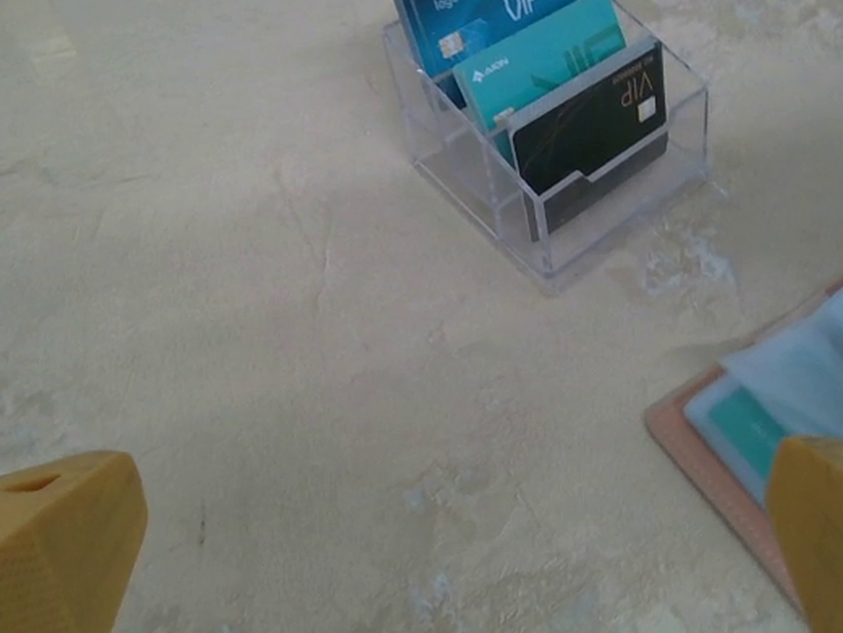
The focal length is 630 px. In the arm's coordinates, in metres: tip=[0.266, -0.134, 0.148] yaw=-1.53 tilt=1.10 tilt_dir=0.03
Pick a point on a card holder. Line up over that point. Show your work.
Card holder: pixel (838, 376)
Where the gripper would land: (439, 597)
Offset right in the picture: about 0.152 m
Offset up in the picture: about 0.075 m
Picture right, in the arm's axes = (cos(yaw), sin(yaw)) = (cos(-1.53), sin(-1.53)) = (0.041, -0.999)
Picture up, in the arm's axes = (-sin(yaw), cos(yaw)) = (0.999, 0.041)
Move = offset right * picture right + offset up * picture up = 0.152 * (0.041, -0.999) + 0.075 * (0.999, 0.041) = (0.081, -0.149) m
New position = tip + move = (0.266, -0.134) + (0.081, -0.149) = (0.347, -0.283) m
Distance to move = sqrt(0.081^2 + (-0.149)^2) = 0.170 m
Lined up before the move (within 0.02 m)? 0.170 >= 0.02, so no
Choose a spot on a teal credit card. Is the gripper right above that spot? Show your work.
Teal credit card: pixel (741, 426)
Where the gripper would land: (439, 597)
Offset right in the picture: about 0.109 m
Offset up in the picture: about 0.055 m
Picture right, in the arm's axes = (cos(yaw), sin(yaw)) = (cos(-1.53), sin(-1.53)) = (0.041, -0.999)
Picture up, in the arm's axes = (-sin(yaw), cos(yaw)) = (0.999, 0.041)
Move = offset right * picture right + offset up * picture up = 0.109 * (0.041, -0.999) + 0.055 * (0.999, 0.041) = (0.059, -0.107) m
New position = tip + move = (0.266, -0.134) + (0.059, -0.107) = (0.325, -0.241) m
Distance to move = sqrt(0.059^2 + (-0.107)^2) = 0.122 m
Lined up (within 0.02 m)? 0.122 >= 0.02, so no
